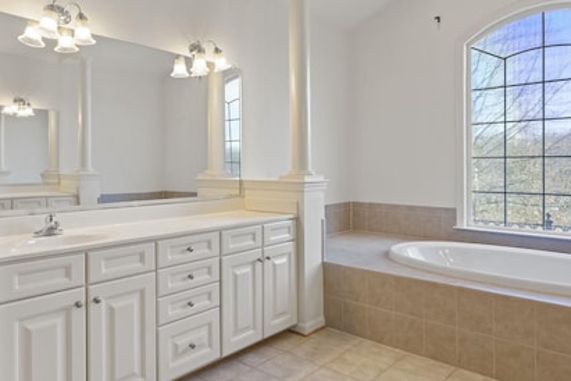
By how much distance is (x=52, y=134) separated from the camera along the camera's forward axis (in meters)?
2.28

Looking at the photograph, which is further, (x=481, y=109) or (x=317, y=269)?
(x=481, y=109)

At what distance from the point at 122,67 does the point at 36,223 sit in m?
1.08

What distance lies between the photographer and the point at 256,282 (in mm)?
2675

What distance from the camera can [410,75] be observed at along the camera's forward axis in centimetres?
406

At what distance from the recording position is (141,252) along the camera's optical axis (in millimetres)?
2019

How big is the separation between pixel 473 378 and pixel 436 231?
1704 mm

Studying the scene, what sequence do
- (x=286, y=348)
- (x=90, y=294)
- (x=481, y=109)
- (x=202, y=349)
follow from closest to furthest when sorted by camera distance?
(x=90, y=294)
(x=202, y=349)
(x=286, y=348)
(x=481, y=109)

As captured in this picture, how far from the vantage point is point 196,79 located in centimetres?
303

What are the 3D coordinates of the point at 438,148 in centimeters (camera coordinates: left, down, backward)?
(-138, -40, -396)

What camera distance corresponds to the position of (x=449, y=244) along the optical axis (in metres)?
3.64

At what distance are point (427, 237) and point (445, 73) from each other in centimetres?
151

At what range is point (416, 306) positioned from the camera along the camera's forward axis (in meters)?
2.75

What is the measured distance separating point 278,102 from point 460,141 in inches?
64.9

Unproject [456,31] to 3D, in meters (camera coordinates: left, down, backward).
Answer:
(-1.51, -1.42, -3.80)

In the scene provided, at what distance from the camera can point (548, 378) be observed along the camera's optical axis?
233 cm

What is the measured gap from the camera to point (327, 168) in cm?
417

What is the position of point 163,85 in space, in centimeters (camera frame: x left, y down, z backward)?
(85, -72, -281)

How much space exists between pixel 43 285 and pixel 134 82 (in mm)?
1449

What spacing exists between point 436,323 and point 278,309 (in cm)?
97

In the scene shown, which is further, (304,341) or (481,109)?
(481,109)

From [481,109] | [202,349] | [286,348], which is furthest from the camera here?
[481,109]

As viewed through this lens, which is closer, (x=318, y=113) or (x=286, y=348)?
(x=286, y=348)
